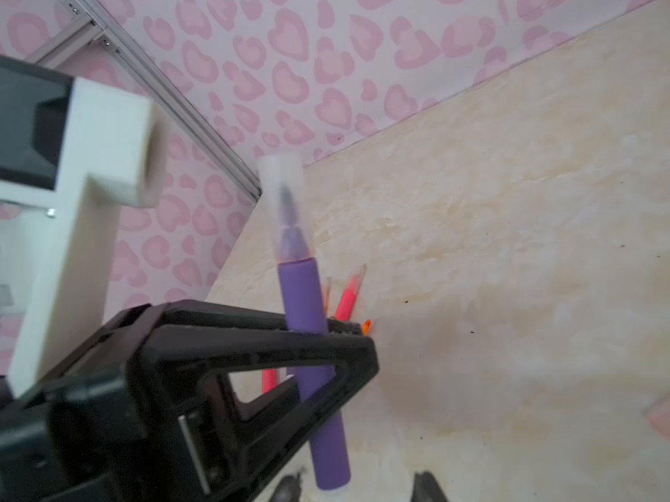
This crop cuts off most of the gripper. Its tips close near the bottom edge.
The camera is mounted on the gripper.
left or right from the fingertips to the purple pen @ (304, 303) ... left
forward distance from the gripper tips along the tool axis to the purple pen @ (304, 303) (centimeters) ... 6.1
